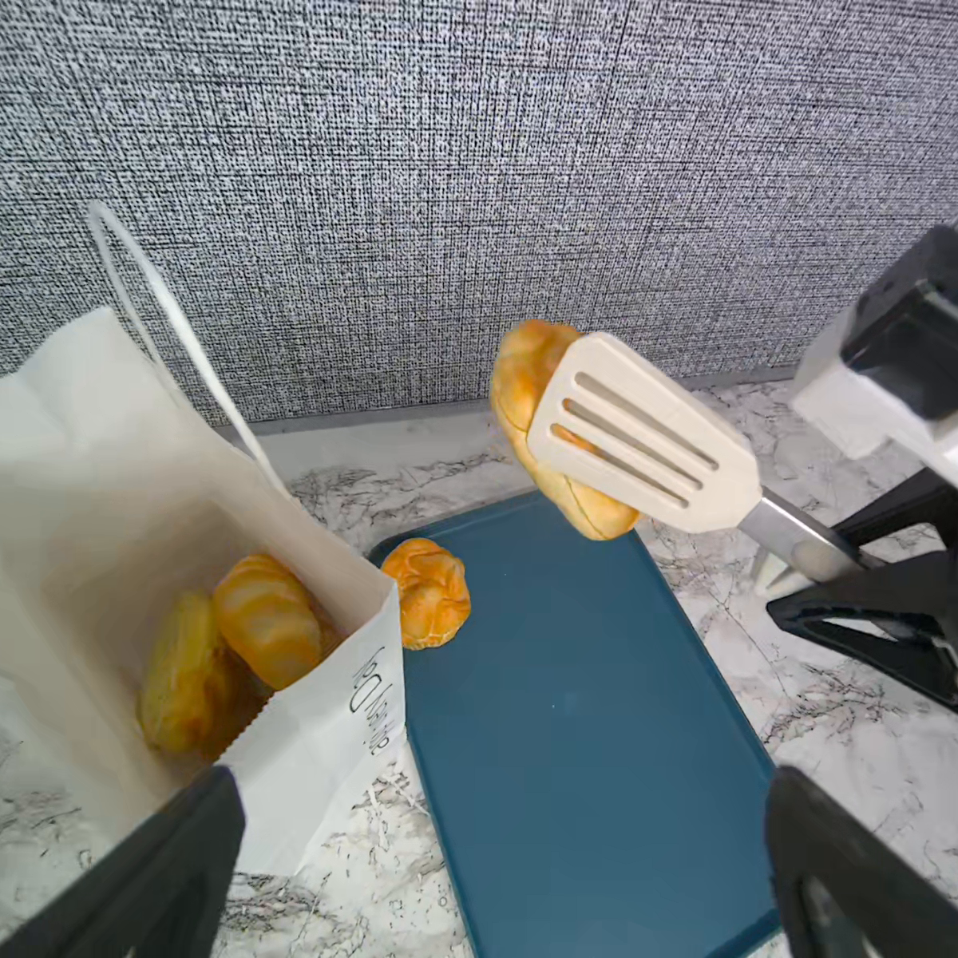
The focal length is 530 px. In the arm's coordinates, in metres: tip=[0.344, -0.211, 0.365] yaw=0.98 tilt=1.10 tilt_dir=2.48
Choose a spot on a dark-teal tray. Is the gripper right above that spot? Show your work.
Dark-teal tray: pixel (579, 705)
Where the gripper would land: (425, 878)
Gap right in the image ≈ 0.122 m
Gap up in the image ≈ 0.113 m
Image right, in the arm's axes = (cos(yaw), sin(yaw)) = (cos(0.98), sin(0.98)) = (0.557, 0.830)
Image up, in the arm's axes = (-sin(yaw), cos(yaw)) = (-0.830, 0.557)
Move = gap right × image right + gap up × image up = 0.122 × (0.557, 0.830) + 0.113 × (-0.830, 0.557) = (-0.026, 0.164) m
Goal = tip + move = (0.344, -0.211) + (-0.026, 0.164) = (0.318, -0.047) m
Length of the move = √((-0.026)² + 0.164²) = 0.166 m
Lined up (within 0.02 m)? 0.166 ≥ 0.02, so no
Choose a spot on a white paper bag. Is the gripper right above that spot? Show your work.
White paper bag: pixel (81, 513)
Where the gripper would land: (425, 878)
Gap right in the image ≈ -0.215 m
Gap up in the image ≈ 0.158 m
Image right, in the arm's axes = (cos(yaw), sin(yaw)) = (cos(0.98), sin(0.98)) = (0.557, 0.830)
Image up, in the arm's axes = (-sin(yaw), cos(yaw)) = (-0.830, 0.557)
Move = gap right × image right + gap up × image up = -0.215 × (0.557, 0.830) + 0.158 × (-0.830, 0.557) = (-0.251, -0.090) m
Goal = tip + move = (0.344, -0.211) + (-0.251, -0.090) = (0.093, -0.301) m
Length of the move = √((-0.251)² + (-0.090)²) = 0.267 m
Lined up (within 0.02 m)? 0.267 ≥ 0.02, so no
